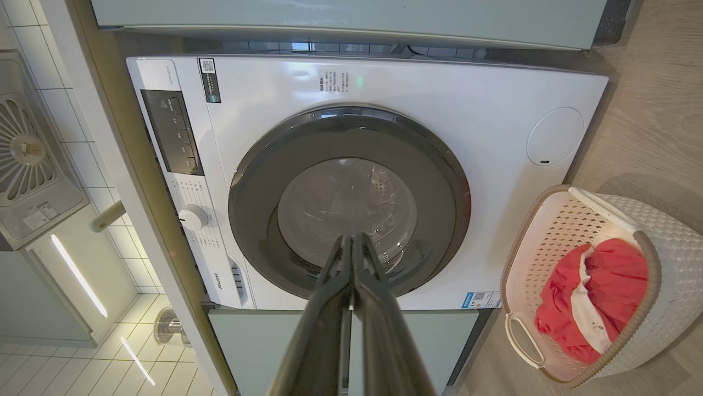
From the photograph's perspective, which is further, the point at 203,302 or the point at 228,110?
the point at 203,302

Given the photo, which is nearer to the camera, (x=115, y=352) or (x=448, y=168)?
(x=448, y=168)

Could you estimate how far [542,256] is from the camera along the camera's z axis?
51.4 centimetres

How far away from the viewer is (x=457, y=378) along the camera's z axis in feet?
3.272

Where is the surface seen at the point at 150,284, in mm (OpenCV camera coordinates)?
(-1081, 459, 1418)

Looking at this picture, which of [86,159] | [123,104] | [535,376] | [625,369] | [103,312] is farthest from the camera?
[103,312]

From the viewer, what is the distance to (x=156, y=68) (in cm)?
44.1

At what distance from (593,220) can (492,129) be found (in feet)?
0.801

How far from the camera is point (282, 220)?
579 millimetres

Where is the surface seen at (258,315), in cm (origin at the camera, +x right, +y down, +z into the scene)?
(-25.4, 32.2, 73.6)

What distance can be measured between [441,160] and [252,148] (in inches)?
12.88

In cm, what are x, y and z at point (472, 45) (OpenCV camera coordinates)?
(20.1, -25.3, 42.8)

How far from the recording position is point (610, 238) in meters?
0.451

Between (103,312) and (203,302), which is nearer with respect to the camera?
(203,302)

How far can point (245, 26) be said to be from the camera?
0.392m

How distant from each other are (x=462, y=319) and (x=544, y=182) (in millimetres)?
453

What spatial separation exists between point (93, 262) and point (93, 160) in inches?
19.35

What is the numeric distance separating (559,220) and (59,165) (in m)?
1.731

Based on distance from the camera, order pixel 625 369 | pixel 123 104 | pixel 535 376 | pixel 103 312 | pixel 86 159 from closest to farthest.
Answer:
pixel 625 369 → pixel 123 104 → pixel 535 376 → pixel 86 159 → pixel 103 312

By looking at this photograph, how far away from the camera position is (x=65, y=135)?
3.422ft

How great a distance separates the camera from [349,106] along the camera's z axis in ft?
1.386

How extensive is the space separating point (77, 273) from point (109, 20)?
4.206 ft

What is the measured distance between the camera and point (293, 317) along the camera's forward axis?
73.9cm
